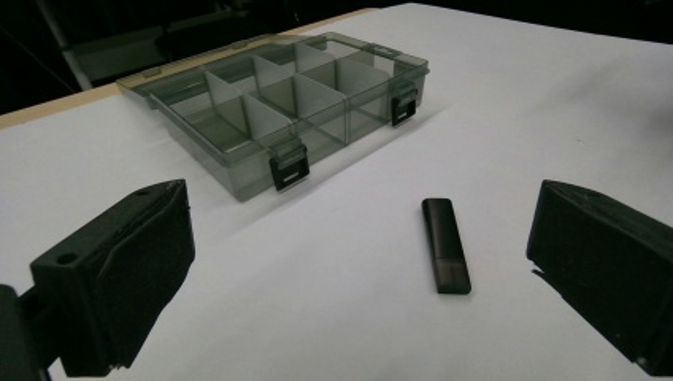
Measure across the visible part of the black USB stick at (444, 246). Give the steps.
True span ~ 1.6 cm
Edge pixels: (430, 249), (460, 243)
Apparent span = sqrt((460 - 430)**2 + (249 - 243)**2) = 31 px
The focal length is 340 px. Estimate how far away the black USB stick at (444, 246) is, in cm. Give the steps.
Distance from the camera = focal length * true span / apparent span = 340 * 1.6 / 31 = 17.5 cm
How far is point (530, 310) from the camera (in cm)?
16.1
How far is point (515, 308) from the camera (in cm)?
16.2
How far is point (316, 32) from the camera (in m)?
0.496
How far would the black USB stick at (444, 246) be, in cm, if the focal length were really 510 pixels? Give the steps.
Distance from the camera = focal length * true span / apparent span = 510 * 1.6 / 31 = 26.3 cm
